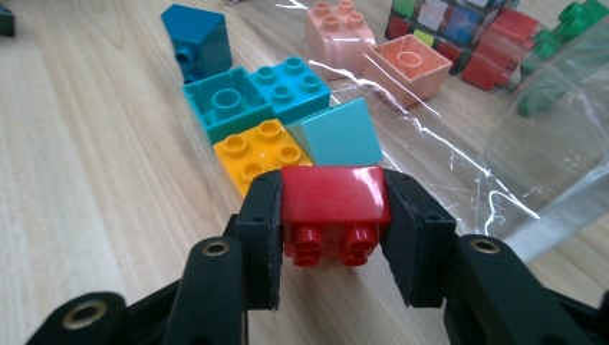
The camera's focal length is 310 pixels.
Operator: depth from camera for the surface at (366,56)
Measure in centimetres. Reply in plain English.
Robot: The z-distance from the camera to the surface at (366,56) is 17.2 centimetres.
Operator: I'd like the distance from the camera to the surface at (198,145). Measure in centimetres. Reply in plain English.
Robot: The estimated depth of the surface at (198,145) from the camera is 15.5 centimetres.
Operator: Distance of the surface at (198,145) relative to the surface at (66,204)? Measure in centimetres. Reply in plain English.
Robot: A string stretched from the surface at (66,204) to the surface at (198,145) would measure 6.1 centimetres.
